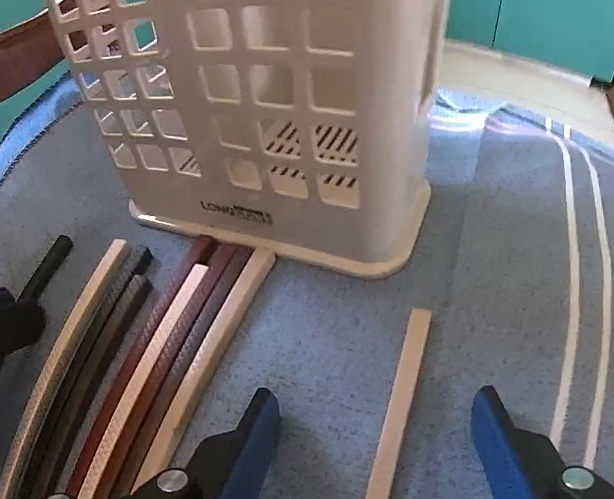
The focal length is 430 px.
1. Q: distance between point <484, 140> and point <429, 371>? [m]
about 0.125 m
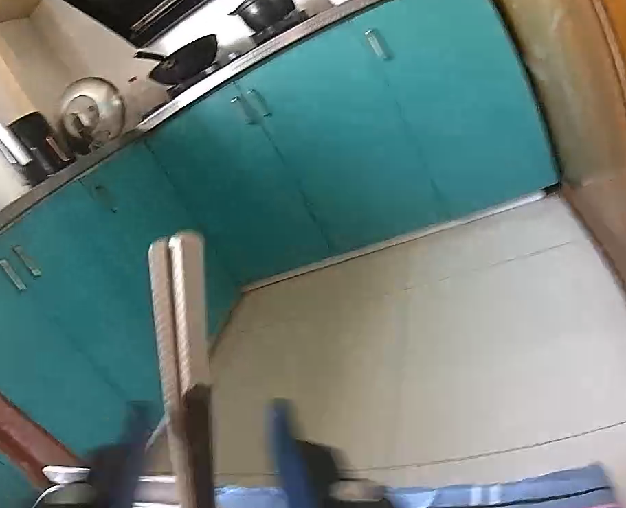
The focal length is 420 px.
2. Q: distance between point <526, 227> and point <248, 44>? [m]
about 1.180 m
